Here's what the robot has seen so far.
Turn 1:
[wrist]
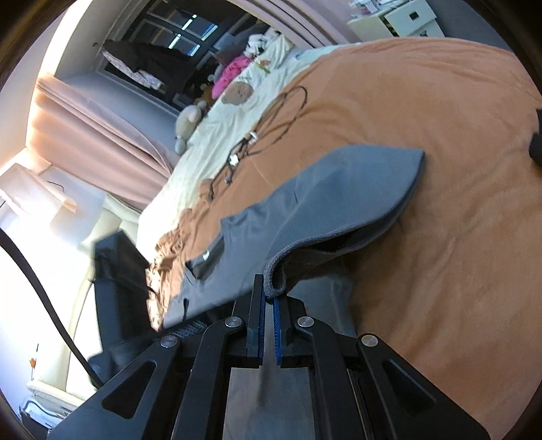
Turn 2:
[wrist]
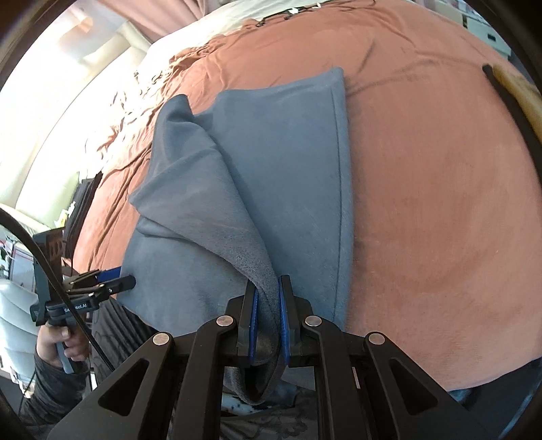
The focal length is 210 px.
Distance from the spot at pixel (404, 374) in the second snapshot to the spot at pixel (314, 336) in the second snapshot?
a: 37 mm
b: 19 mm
a
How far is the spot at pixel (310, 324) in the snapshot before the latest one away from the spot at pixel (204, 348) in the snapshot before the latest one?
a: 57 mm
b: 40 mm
b
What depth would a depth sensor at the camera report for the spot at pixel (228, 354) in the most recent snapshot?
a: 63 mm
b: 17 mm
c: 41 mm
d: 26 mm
a
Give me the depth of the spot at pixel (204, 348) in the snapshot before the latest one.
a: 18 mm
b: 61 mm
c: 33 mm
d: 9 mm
b
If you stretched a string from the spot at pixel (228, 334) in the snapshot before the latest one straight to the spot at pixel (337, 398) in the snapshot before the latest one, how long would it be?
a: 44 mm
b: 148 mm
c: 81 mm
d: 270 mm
a
